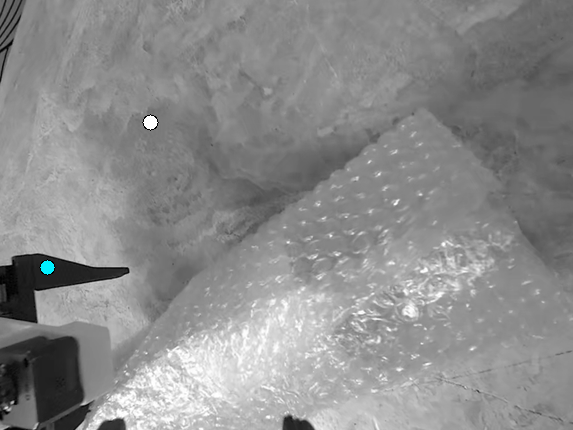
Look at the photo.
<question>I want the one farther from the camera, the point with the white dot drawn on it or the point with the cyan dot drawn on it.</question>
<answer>Comparing the point with the white dot drawn on it with the point with the cyan dot drawn on it, the object at greater depth is the point with the white dot drawn on it.</answer>
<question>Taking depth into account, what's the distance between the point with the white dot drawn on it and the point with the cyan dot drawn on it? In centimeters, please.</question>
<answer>A string stretched from the point with the white dot drawn on it to the point with the cyan dot drawn on it would measure 15 cm.</answer>
